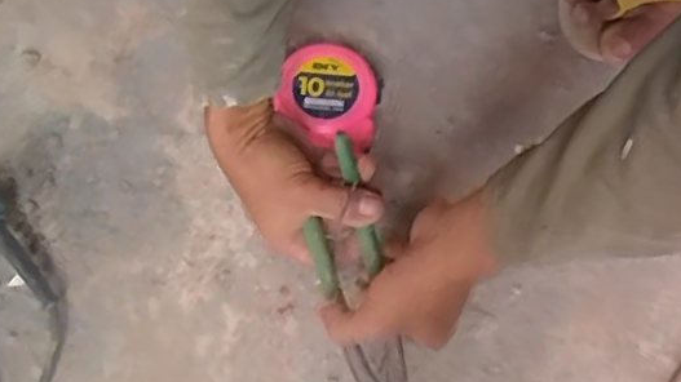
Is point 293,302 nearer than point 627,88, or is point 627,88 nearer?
point 627,88

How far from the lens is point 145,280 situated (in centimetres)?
59.0

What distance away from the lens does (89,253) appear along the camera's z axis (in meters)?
0.594

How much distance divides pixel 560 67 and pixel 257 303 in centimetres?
33.4

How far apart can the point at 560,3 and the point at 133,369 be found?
1.563ft

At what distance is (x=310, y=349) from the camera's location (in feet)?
1.893

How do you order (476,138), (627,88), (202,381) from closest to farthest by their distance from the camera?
(627,88)
(202,381)
(476,138)

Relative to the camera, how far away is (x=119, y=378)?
568mm

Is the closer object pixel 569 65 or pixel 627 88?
pixel 627 88

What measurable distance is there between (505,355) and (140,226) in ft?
1.004

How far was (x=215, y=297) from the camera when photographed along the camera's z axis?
0.585m

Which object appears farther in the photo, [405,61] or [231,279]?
[405,61]

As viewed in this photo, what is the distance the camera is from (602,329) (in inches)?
22.91

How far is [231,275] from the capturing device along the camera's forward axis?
591mm

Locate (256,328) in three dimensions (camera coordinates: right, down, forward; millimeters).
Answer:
(-65, 106, 580)

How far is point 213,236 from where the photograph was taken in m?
0.604

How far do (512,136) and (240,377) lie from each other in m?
0.300

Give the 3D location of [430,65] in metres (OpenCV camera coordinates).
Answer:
(0.080, -0.111, 0.650)

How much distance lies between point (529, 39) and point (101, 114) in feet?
1.251

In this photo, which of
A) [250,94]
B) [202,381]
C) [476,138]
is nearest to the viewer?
[250,94]

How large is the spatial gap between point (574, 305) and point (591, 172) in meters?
0.240

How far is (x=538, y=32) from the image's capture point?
0.664 meters

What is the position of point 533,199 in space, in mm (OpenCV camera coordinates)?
(102, 4, 393)
